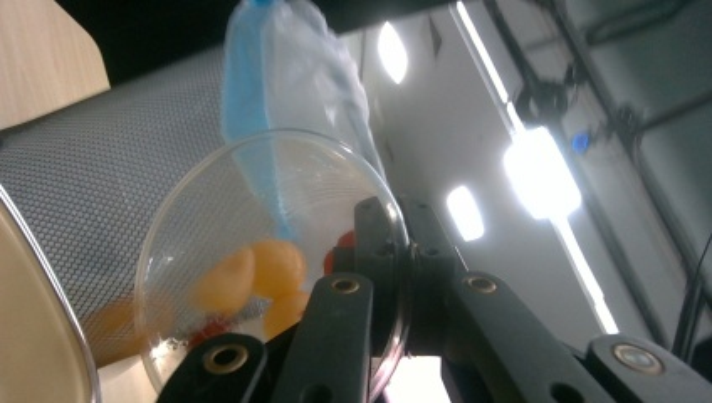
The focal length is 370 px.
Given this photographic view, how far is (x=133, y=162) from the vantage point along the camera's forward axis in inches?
7.91

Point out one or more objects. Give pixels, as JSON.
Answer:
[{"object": "clear bowl", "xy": [252, 252]}]

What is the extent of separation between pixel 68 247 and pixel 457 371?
0.724 ft

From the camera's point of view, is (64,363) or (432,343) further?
(64,363)

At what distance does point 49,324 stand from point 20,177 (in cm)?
11.6

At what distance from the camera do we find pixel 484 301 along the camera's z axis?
0.212 ft

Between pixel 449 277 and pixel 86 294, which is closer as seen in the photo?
pixel 449 277

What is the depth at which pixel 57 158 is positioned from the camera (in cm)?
20.1

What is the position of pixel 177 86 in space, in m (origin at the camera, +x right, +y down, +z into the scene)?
(-0.106, -0.069, 0.217)

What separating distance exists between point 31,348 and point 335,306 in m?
0.130

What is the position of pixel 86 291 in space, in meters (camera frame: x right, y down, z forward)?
(-0.157, 0.053, 0.211)

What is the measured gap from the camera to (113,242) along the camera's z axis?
0.665ft

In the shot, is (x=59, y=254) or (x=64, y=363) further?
(x=59, y=254)

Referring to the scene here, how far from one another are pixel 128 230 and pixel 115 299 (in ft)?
0.149

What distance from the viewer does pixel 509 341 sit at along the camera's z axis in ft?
0.182

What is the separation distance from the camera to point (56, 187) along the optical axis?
7.78 inches

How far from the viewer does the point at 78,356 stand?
0.445 feet

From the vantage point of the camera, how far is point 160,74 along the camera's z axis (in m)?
0.224
